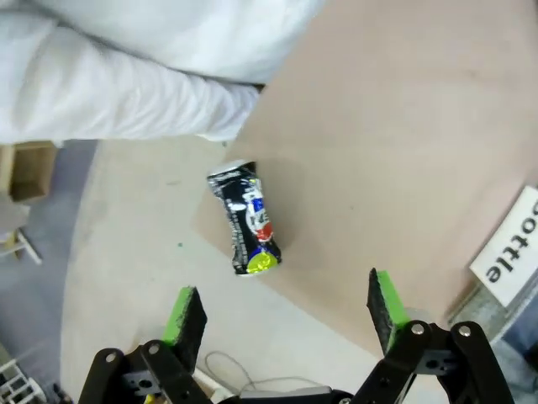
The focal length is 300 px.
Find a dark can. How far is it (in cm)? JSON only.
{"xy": [234, 183], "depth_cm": 28.4}
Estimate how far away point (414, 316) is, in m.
0.300
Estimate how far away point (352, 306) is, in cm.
32.1
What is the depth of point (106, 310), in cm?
177.7
